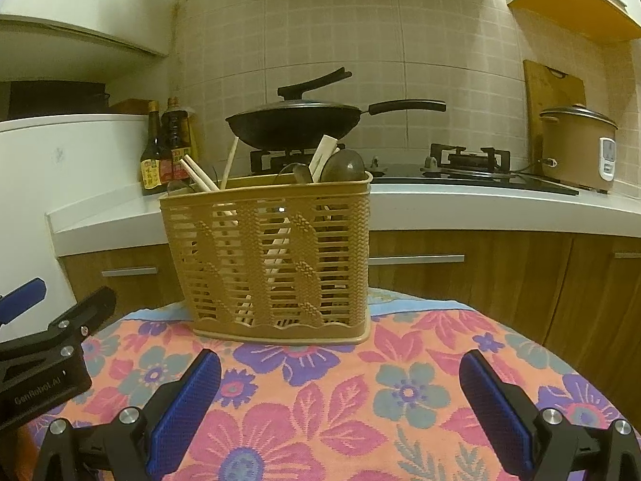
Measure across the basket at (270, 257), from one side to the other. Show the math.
Real size ≈ 16.2 cm
Opposite edges: (265, 175), (266, 342)
Size in the image = √((266 − 265)² + (342 − 175)²) = 167 px
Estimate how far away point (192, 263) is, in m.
0.244
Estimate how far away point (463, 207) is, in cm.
36.3
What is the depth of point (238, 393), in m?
0.211
